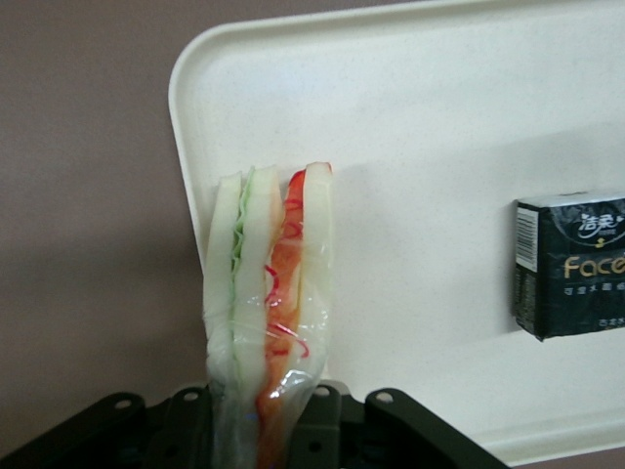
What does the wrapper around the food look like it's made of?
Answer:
It looks like thin, clear plastic.
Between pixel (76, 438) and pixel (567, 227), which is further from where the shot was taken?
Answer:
pixel (567, 227)
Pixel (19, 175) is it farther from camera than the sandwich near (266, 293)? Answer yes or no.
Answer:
yes
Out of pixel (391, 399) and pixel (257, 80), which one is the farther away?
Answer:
pixel (257, 80)
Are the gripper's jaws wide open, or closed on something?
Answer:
The jaws are closed around an item.
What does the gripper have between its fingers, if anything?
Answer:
A wrapped sandwich
